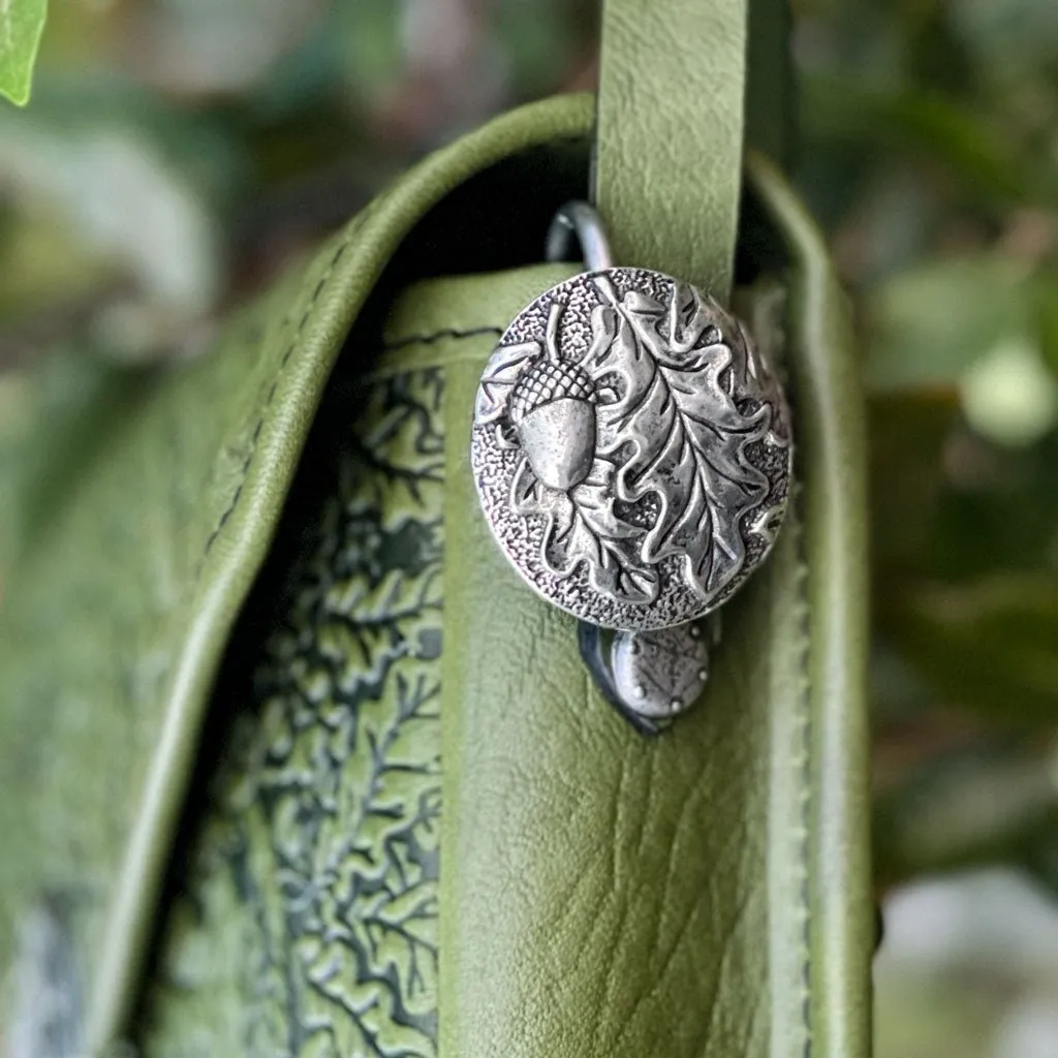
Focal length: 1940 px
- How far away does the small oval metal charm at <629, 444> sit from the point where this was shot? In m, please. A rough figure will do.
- approx. 0.18 meters
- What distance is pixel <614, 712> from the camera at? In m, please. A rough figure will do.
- approx. 0.18 meters
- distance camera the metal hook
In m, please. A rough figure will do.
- approx. 0.18 meters
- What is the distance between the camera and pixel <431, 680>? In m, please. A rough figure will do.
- approx. 0.19 meters
